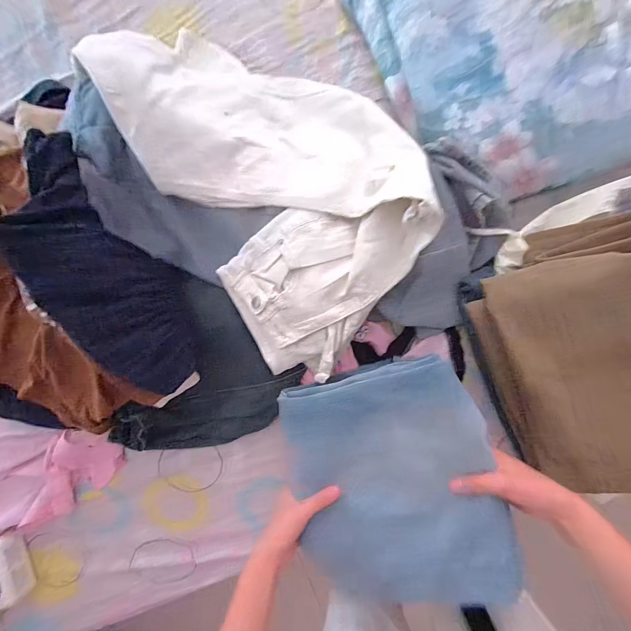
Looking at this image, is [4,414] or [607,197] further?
[4,414]

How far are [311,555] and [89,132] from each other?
0.663m

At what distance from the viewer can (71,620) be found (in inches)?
23.29

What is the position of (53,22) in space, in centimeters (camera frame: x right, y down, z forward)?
(-47.5, -53.1, 59.4)

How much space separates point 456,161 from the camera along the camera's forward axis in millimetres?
439

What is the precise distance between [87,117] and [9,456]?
60.8 centimetres

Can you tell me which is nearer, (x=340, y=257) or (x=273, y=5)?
(x=340, y=257)

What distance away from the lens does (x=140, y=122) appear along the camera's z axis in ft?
1.425

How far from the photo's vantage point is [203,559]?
0.603 meters

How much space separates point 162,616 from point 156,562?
3.401 ft

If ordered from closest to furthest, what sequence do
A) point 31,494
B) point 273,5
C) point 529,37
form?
point 529,37
point 273,5
point 31,494

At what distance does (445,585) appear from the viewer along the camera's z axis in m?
0.406

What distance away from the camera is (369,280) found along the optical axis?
1.519 ft

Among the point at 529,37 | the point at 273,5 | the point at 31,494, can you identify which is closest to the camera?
the point at 529,37

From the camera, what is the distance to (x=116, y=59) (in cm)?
42.2

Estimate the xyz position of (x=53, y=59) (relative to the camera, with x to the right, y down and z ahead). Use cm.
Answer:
(-47.0, -46.0, 58.9)

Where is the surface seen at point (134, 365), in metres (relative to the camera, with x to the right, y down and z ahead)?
(-0.263, 0.073, 0.478)

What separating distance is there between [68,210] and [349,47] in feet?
1.607

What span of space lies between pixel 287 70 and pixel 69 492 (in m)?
0.832

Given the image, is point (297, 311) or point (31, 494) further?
point (31, 494)

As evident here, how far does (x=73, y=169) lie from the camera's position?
1.482ft

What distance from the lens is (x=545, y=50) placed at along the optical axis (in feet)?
1.398

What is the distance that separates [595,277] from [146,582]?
87.7 centimetres
